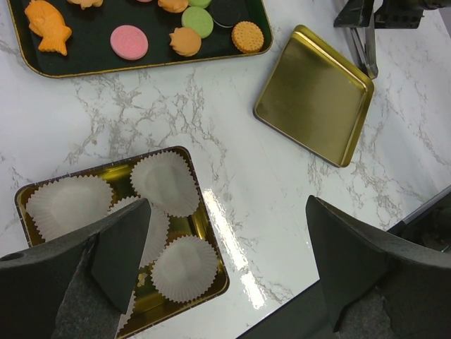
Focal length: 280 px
Input: If you rescaled a life-size picture of the gold tin at column 315, row 97 to the real size of the round orange biscuit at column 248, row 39, would it get smaller?
(1) no
(2) yes
Output: 2
Input: After flipping this image so left swaps with right, is the dark gold-rimmed tray at column 153, row 308 on the right or left?
(1) right
(2) left
Output: 1
Input: With a single light equally far from each, which of the gold tin at column 315, row 97 or the round orange biscuit would shade a tinier patch of the surface behind it?
(1) the gold tin
(2) the round orange biscuit
Output: 2
